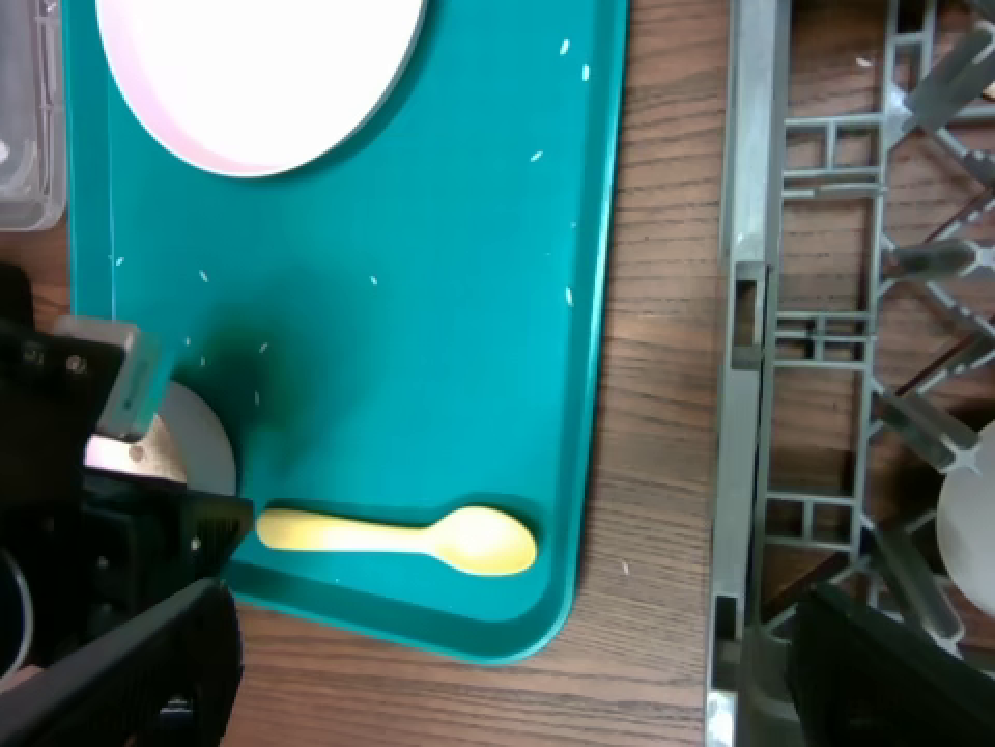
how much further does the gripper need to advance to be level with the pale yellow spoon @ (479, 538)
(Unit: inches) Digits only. 7
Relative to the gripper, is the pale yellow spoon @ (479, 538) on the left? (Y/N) Y
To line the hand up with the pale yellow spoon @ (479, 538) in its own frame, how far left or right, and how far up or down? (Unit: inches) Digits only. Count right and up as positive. -1, -5
